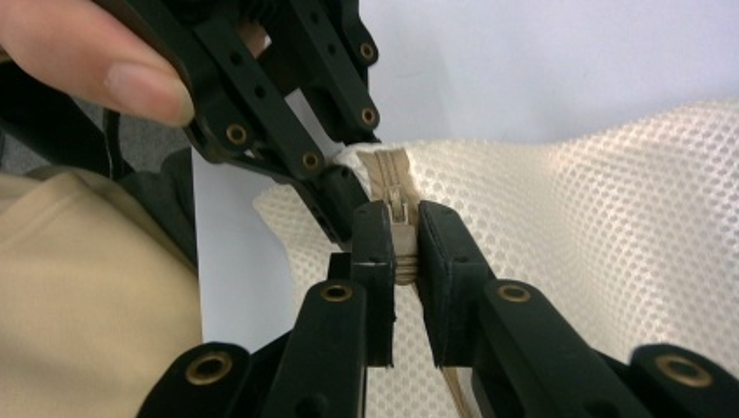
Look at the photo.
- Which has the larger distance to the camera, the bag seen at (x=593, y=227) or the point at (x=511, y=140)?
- The point at (x=511, y=140)
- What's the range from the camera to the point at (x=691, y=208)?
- 15 cm
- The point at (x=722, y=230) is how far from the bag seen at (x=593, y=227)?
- 4 cm
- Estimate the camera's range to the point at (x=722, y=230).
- 14 cm
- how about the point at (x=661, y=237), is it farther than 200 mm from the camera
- No
